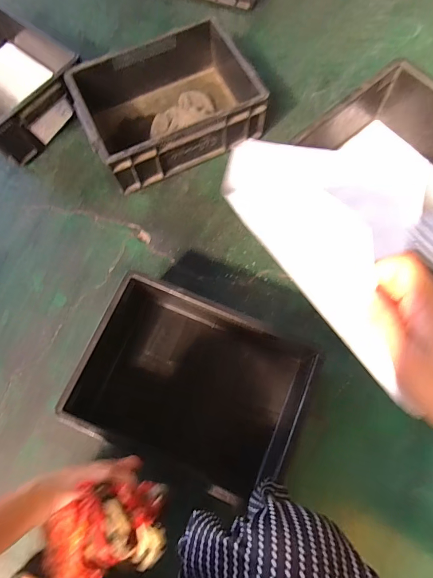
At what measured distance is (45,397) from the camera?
627mm

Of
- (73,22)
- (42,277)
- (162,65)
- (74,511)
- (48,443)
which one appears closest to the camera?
(74,511)

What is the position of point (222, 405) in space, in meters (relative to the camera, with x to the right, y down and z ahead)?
(0.011, 0.208, 0.629)

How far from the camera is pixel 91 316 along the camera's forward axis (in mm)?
668

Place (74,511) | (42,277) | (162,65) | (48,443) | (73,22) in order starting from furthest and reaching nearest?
(73,22)
(162,65)
(42,277)
(48,443)
(74,511)

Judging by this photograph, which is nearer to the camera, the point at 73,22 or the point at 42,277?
the point at 42,277

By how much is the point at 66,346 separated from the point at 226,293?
12.34 inches

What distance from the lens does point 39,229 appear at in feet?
2.397

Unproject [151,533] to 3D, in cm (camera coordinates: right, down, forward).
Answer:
(-7.0, 26.3, 37.9)

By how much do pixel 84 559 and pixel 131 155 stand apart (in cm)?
59.7

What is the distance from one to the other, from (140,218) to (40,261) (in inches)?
8.56

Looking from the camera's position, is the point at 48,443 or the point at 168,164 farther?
the point at 168,164

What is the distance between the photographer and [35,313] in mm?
677

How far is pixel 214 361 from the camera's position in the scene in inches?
25.61

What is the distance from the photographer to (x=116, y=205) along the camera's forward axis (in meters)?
0.736

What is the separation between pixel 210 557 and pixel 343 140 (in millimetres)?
630

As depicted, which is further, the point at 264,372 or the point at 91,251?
the point at 91,251

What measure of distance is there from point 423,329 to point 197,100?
76.1 centimetres

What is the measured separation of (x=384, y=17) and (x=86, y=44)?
2.444ft

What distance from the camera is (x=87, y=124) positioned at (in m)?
0.659

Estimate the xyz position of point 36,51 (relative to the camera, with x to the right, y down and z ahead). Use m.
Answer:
(-0.447, -0.590, 0.877)

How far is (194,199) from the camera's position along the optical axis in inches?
28.94

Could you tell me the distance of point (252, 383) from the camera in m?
0.633
